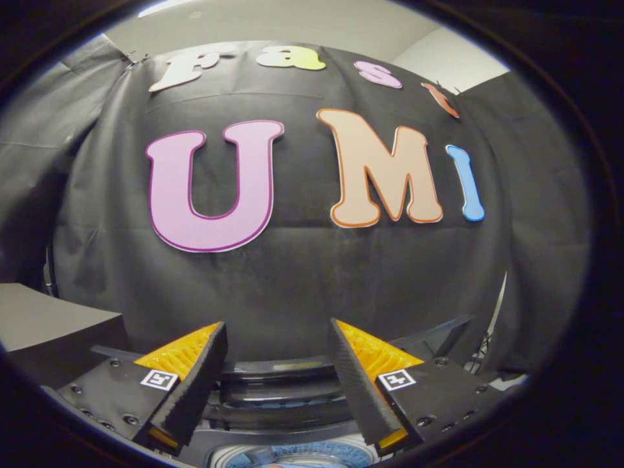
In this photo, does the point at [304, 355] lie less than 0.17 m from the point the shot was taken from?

no

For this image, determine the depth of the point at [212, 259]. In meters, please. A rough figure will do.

That's 0.36 m.

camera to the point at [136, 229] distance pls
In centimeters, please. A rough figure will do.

Looks like 33 cm.

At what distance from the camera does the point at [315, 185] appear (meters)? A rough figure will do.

The depth is 0.41 m.

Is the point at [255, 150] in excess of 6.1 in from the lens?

yes

